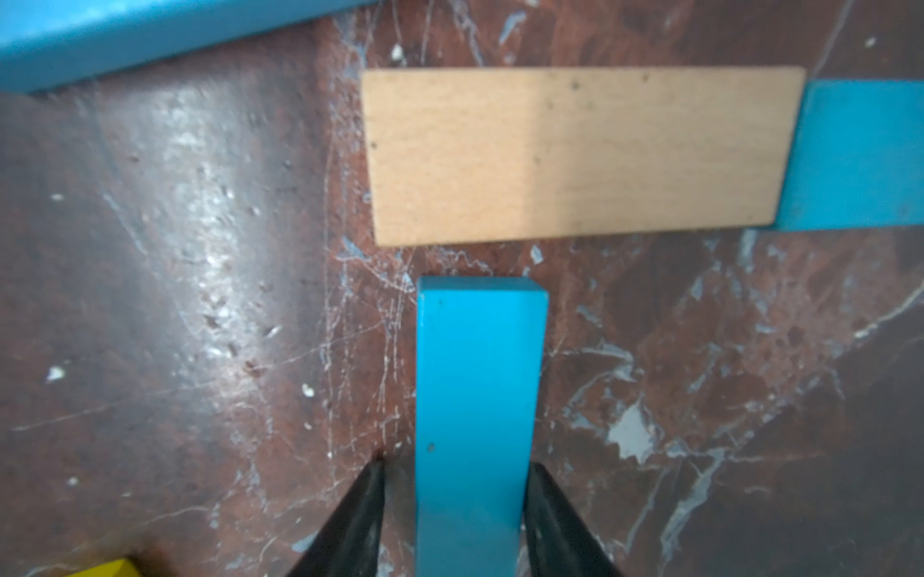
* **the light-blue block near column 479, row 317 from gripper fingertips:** 51 millimetres
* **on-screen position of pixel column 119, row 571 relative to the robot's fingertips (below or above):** below
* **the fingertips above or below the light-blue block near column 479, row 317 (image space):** below
